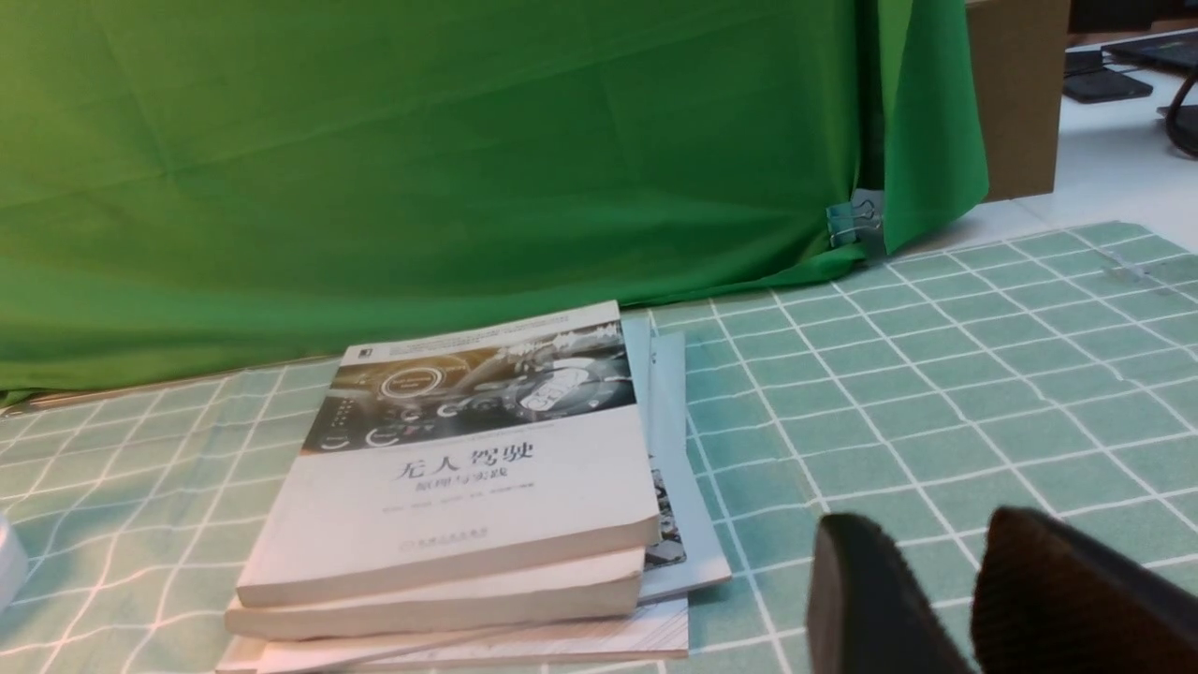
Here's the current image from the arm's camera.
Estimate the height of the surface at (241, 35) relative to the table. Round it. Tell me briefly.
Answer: Its height is 9 in.
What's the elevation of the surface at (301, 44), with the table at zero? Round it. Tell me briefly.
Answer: It's 9 in up.
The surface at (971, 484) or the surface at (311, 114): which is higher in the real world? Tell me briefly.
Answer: It's the surface at (311, 114).
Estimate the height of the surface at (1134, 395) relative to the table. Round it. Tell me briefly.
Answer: Its height is 0 in.
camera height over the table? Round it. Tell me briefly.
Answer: The camera is at 10 in.
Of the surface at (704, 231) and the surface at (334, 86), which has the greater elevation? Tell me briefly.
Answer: The surface at (334, 86) is higher.
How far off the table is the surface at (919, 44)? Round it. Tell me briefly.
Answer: Its height is 6 in.
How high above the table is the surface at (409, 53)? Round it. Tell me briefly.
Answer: Its height is 8 in.
